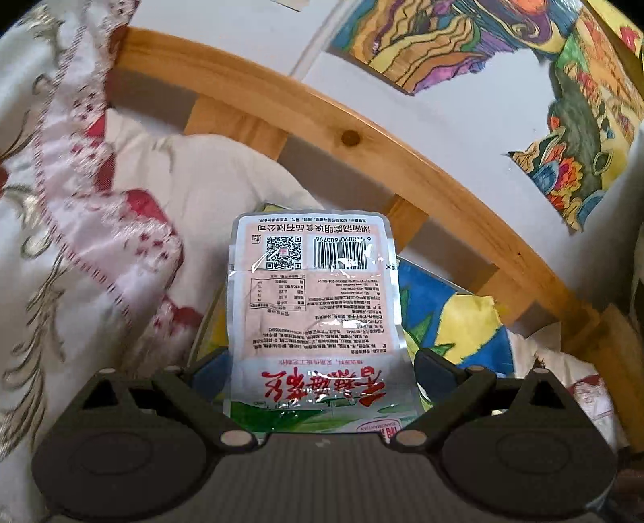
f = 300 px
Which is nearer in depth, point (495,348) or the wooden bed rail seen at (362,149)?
The wooden bed rail seen at (362,149)

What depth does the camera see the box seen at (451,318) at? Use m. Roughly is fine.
About 0.37 m

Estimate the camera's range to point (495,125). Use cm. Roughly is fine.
About 33 cm

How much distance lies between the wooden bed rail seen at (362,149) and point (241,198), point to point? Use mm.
About 140 mm

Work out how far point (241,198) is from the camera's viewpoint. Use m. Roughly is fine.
About 0.28 m

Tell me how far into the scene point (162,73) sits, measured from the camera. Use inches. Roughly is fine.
About 10 in

